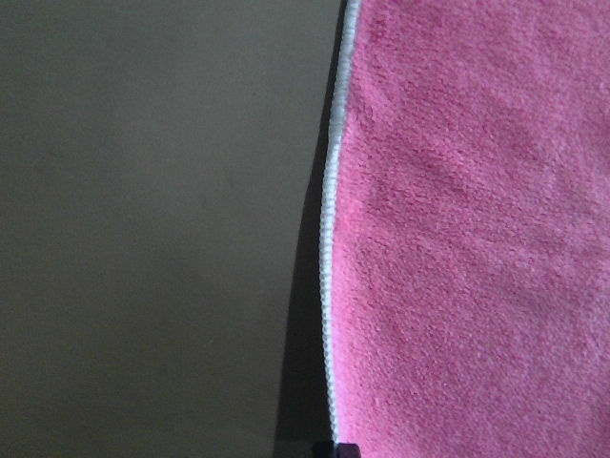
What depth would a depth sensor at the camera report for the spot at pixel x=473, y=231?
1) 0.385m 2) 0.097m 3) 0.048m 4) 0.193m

4

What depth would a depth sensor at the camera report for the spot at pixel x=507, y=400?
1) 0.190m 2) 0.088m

1

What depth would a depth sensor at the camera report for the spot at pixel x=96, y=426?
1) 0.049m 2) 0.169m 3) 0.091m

2

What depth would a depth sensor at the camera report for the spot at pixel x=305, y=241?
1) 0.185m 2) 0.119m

1

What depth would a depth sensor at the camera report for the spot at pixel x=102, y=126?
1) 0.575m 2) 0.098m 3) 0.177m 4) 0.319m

3

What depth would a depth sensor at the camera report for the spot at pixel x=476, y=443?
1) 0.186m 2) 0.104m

1

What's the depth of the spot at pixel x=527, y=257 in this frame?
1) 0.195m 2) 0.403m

1

